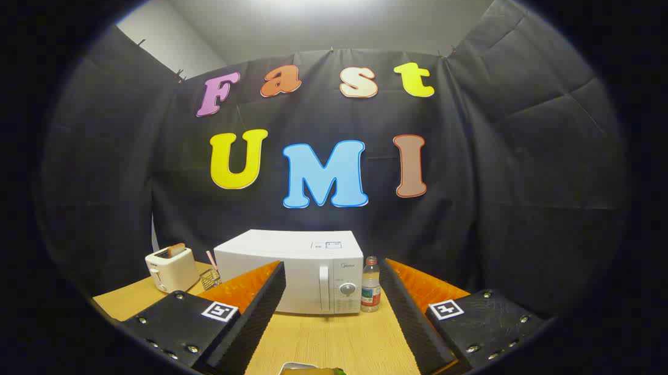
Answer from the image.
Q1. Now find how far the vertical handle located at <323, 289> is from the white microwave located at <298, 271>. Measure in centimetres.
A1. 8.3cm

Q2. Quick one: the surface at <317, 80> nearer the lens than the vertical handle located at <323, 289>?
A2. Nope

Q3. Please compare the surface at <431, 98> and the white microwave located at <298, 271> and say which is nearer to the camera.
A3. The white microwave located at <298, 271>

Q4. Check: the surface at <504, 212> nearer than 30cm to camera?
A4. Nope

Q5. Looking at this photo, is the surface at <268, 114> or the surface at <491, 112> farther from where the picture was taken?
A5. The surface at <268, 114>

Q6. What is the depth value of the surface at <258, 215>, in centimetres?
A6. 81.8cm

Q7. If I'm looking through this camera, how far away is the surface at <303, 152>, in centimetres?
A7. 82.5cm

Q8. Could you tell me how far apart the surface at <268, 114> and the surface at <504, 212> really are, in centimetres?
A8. 114.4cm

